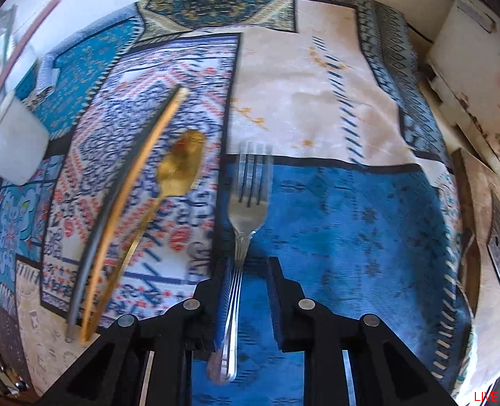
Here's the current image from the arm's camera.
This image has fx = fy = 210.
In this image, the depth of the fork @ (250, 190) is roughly 141 millimetres.
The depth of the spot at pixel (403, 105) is 180 millimetres.
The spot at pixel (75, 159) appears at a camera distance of 155 millimetres.
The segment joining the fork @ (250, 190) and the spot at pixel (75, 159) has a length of 175 millimetres.
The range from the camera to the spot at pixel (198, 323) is 69 millimetres.
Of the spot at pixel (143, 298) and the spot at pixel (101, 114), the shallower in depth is the spot at pixel (143, 298).
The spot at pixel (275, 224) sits 135 millimetres from the camera.
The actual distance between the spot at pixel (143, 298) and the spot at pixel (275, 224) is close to 102 millimetres.
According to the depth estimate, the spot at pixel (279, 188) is 143 millimetres from the camera.
